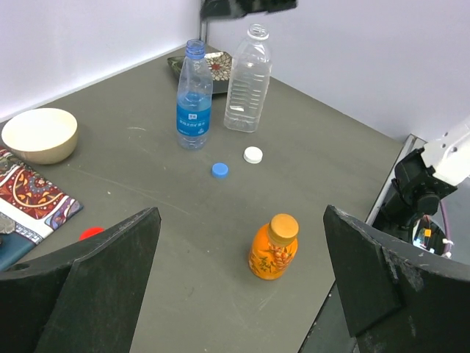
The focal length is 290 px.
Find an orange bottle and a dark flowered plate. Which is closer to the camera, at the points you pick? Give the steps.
Orange bottle: pixel (275, 246), depth ≈ 39.2 cm
Dark flowered plate: pixel (219, 62), depth ≈ 84.9 cm
Compare the depths: 39.2 < 84.9
Closer: orange bottle
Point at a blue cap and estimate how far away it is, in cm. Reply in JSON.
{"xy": [219, 168], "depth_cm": 57.9}
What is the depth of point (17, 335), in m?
0.06
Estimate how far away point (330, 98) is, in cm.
81.9
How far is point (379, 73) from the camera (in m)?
0.71
